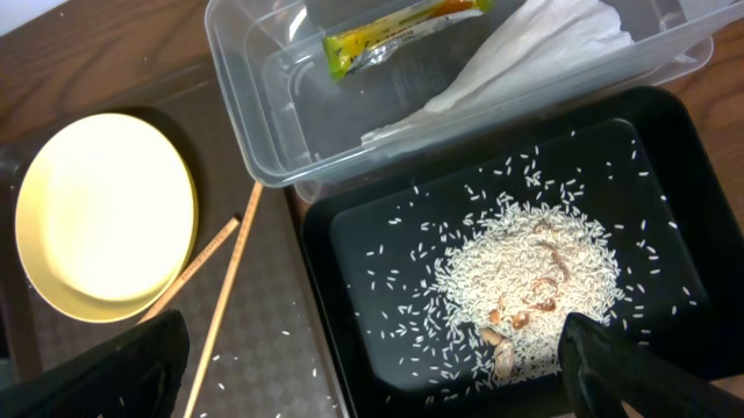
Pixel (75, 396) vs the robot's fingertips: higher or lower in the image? lower
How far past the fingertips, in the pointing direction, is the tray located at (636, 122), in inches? 8.1 in
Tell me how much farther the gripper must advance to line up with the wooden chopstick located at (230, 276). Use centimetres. 20.2 cm
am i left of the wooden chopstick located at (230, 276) no
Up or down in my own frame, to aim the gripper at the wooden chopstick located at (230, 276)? down
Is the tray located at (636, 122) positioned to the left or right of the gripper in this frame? right
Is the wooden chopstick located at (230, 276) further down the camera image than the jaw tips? no
